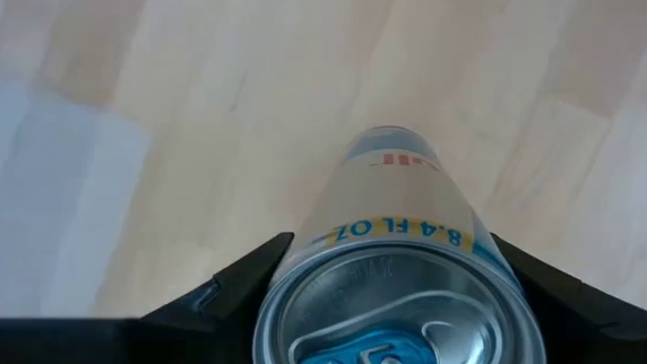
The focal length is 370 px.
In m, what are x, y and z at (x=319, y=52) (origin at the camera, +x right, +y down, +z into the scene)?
(-0.002, -0.073, 0.206)

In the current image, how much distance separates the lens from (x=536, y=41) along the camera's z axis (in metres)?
0.196

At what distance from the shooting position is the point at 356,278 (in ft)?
0.195

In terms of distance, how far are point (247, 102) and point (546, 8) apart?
0.172 m

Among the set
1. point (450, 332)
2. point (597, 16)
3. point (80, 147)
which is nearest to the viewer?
point (450, 332)

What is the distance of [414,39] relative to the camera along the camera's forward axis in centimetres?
20.1

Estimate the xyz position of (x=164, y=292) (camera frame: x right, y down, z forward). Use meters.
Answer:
(-0.096, 0.067, 0.223)

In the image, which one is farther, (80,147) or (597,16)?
(80,147)

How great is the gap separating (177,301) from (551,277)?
7.3 centimetres

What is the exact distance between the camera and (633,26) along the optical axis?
7.49 inches

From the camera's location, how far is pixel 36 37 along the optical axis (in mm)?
218

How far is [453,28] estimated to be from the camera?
19.9 cm

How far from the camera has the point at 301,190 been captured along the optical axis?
0.212 meters

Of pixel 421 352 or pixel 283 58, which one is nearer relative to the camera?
pixel 421 352

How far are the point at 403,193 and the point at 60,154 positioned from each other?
228 mm

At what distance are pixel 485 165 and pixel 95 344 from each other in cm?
20.3

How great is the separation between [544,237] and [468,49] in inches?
4.50

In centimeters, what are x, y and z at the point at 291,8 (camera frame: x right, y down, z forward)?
(-1.8, -9.7, 20.5)

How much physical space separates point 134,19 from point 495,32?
0.204 meters

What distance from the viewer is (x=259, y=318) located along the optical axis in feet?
0.227

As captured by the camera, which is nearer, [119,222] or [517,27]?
[517,27]

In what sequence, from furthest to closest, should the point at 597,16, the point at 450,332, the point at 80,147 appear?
1. the point at 80,147
2. the point at 597,16
3. the point at 450,332

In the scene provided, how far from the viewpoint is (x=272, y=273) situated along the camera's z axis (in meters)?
0.078
